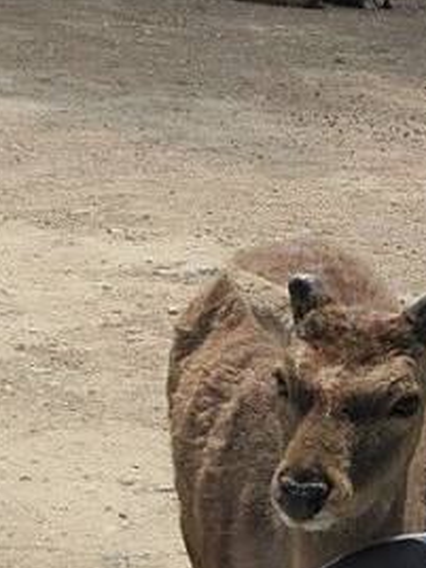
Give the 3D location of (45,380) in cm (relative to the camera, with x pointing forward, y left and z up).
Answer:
(762, 65, -37)

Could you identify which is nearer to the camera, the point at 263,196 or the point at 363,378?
the point at 363,378

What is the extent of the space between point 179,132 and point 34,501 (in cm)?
622

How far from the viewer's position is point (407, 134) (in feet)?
42.4

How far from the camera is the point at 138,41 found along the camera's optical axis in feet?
53.4

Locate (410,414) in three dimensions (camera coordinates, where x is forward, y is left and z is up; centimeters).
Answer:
(366, -37, -24)

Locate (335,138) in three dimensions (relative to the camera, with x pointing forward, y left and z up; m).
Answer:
(12.59, -0.78, 0.92)

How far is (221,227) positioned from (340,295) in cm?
552

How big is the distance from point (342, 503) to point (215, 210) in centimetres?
687

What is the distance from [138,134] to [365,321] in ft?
28.5

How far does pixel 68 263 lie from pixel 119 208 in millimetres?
1166

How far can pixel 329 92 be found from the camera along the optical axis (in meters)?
14.4

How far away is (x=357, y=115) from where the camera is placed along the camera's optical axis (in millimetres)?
13485

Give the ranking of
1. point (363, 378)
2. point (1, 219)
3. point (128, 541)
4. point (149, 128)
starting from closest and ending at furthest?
1. point (363, 378)
2. point (128, 541)
3. point (1, 219)
4. point (149, 128)

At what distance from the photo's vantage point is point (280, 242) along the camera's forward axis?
4941mm

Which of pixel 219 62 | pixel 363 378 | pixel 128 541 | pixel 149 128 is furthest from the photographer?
pixel 219 62

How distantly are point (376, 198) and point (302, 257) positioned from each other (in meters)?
6.22

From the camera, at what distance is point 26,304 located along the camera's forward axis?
27.9 feet

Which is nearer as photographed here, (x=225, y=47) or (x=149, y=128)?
(x=149, y=128)

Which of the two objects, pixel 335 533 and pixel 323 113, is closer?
pixel 335 533

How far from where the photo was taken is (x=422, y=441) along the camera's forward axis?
4.27 metres

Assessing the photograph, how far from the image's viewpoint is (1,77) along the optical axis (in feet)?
46.2

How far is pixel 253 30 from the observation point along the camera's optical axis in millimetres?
17506
